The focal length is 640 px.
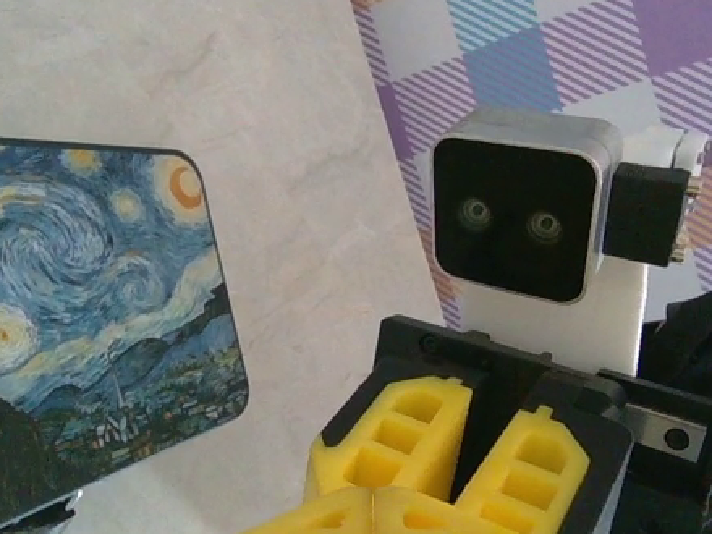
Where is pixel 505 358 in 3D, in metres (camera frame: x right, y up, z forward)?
(0.041, -0.025, 0.171)

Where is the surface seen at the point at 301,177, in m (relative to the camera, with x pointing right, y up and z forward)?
(-0.044, 0.073, 0.521)

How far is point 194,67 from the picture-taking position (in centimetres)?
43.7

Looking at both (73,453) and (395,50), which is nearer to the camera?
(73,453)

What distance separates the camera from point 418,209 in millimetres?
745

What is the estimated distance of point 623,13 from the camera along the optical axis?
0.62 m

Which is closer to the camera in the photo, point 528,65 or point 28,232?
point 28,232

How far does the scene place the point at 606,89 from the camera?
64.3 cm

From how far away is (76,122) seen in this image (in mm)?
347

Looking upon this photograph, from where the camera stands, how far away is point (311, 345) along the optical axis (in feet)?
1.58

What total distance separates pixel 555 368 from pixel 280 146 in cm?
37.7

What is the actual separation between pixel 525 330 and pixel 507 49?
1.856 feet

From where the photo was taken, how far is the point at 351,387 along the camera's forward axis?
51.7cm

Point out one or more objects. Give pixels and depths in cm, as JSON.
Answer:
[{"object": "tin", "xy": [23, 313], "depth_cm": 21.9}]

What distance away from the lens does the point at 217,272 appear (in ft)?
1.00

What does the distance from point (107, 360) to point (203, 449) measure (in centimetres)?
14.8

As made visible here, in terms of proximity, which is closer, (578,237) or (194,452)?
(578,237)

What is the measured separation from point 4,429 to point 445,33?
0.63 metres
